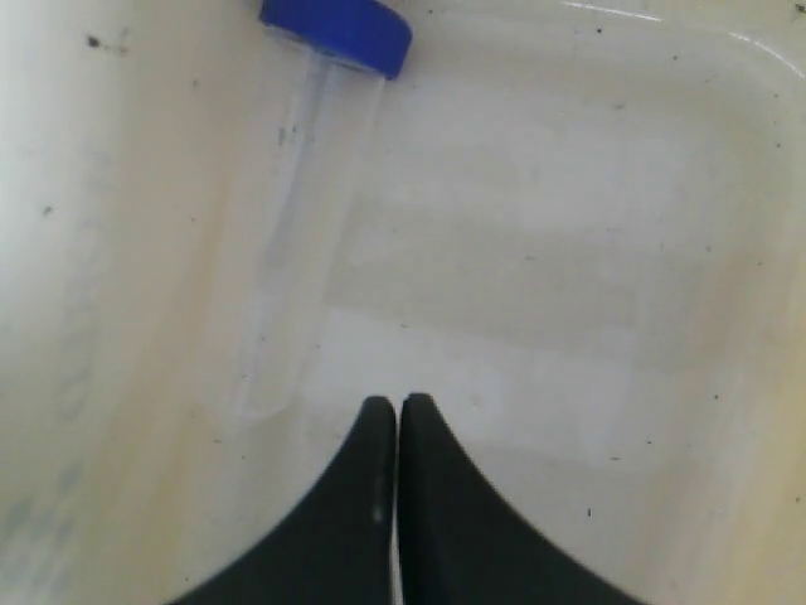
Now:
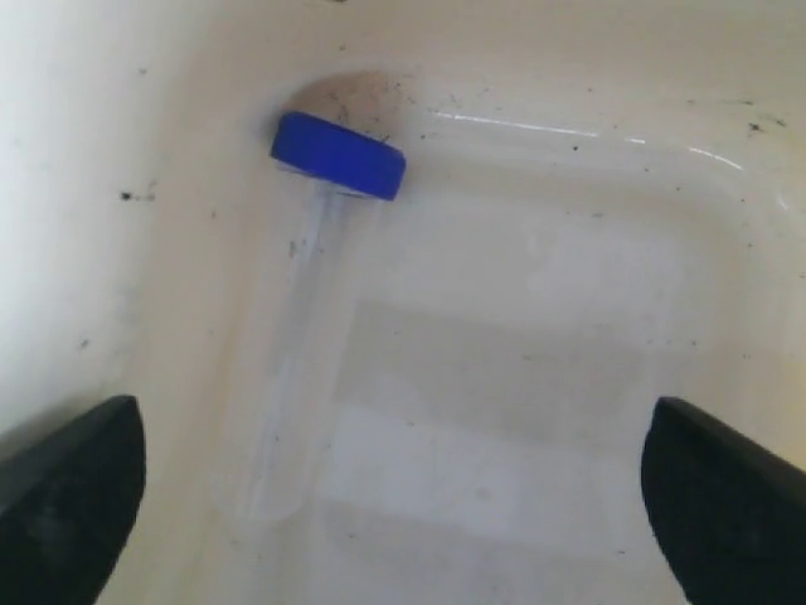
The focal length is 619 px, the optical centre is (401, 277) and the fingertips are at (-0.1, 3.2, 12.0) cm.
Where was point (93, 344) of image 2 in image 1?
[58, 213]
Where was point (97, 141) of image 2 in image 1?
out of view
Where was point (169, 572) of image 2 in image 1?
[149, 469]
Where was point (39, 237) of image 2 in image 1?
out of view
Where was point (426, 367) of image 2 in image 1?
[422, 267]
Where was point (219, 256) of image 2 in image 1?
[203, 132]
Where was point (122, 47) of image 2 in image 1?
out of view
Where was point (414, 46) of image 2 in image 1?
out of view
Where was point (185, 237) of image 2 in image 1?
[165, 104]
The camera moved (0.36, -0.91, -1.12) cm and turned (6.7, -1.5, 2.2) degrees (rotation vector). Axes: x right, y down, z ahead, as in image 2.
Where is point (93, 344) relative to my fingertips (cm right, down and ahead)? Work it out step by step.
Match in image 1: (58, 213)
Lens distortion: small
With the camera's turn undone = (58, 213) rotated by (-6.7, 1.5, -2.2) degrees = (79, 299)
Disparity in y = 299 - 344 = -45 px
Pixels from centre = 299 - 277 = 22 px
Depth = (focal length * move down - pixels from centre * move ahead) / disparity = (619 * (-0.91) - 22 * (-1.12)) / (-45) = (-563.29 - (-24.64)) / (-45) = -538.65 / (-45) = 12.0 cm
Right of the camera = (x - centre x) * depth / focal length = (93 - 401) * 12.0 / 619 = -6.0 cm
Down from the camera = (y - centre y) * depth / focal length = (344 - 277) * 12.0 / 619 = 1.3 cm
From the fingertips = (right, down, depth) - fingertips = (-6.0, 1.3, 12.0) - (-0.1, 3.2, 12.0) = (-5.9, -1.9, 0.0) cm
Between the fingers? no
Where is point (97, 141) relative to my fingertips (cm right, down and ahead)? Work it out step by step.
Match in image 1: out of view, so can't triangulate
Depth ≈ 10.9 cm
Right of the camera = (x - centre x) * depth / focal length = (97 - 401) * 10.9 / 619 = -5.4 cm
Down from the camera = (y - centre y) * depth / focal length = (141 - 277) * 10.9 / 619 = -2.4 cm
From the fingertips = (right, down, depth) - fingertips = (-5.4, -2.4, 10.9) - (-0.1, 3.2, 12.0) = (-5.3, -5.6, -1.1) cm
Between the fingers? no
